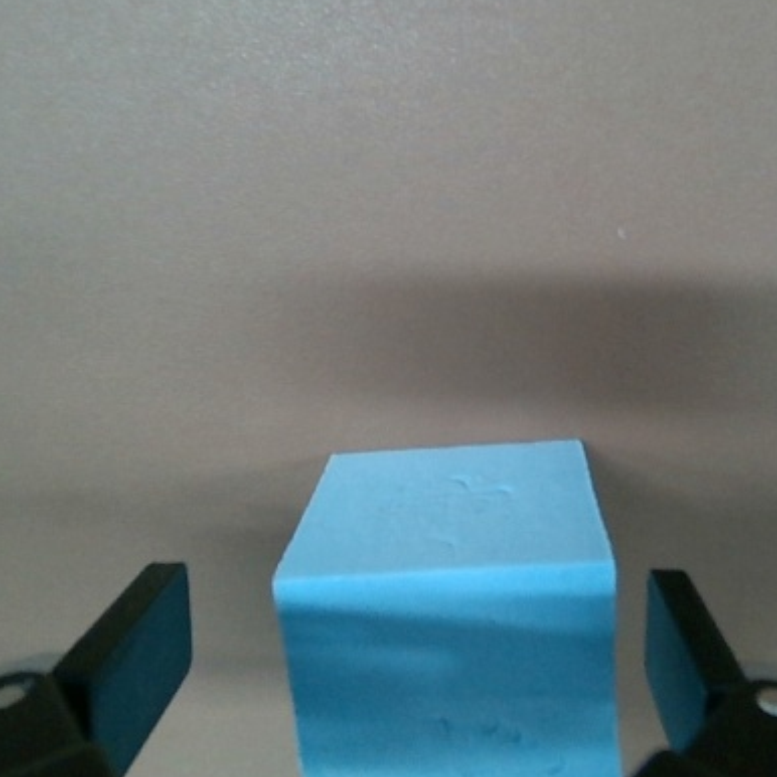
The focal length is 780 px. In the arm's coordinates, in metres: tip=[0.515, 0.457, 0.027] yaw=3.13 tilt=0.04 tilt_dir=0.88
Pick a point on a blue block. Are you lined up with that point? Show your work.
Blue block: pixel (445, 574)
Where the gripper would land: (424, 584)
Gap right in the picture ≈ 0.006 m
Gap up in the picture ≈ 0.019 m
Picture right, in the arm's axes = (cos(yaw), sin(yaw)) = (cos(3.13), sin(3.13)) = (-1.000, 0.012)
Picture up, in the arm's axes = (-sin(yaw), cos(yaw)) = (-0.012, -1.000)
Move = gap right × picture right + gap up × picture up = 0.006 × (-1.000, 0.012) + 0.019 × (-0.012, -1.000) = (-0.006, -0.019) m
Goal = tip + move = (0.515, 0.457) + (-0.006, -0.019) = (0.509, 0.438) m
Length of the move = √((-0.006)² + (-0.019)²) = 0.01992 m
Lined up (within 0.02 m)? 0.01992 < 0.02, so yes
